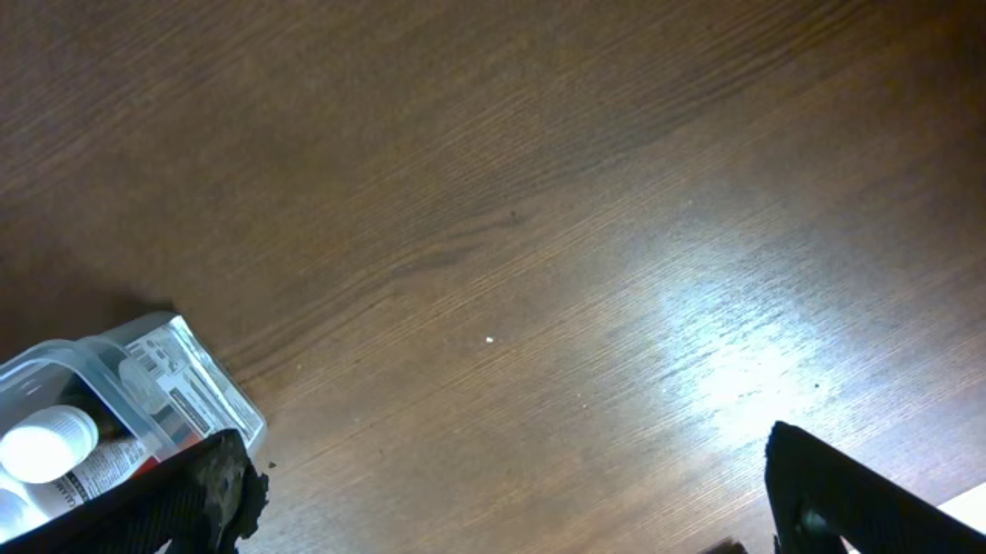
[request] Determine the axial distance between the fingertips and the white cap at (x=50, y=440).
[reply] around 9.7 cm
[request] Is it a move to the right to line the TCP up with the white cap at (x=50, y=440)? (Y/N)
[reply] N
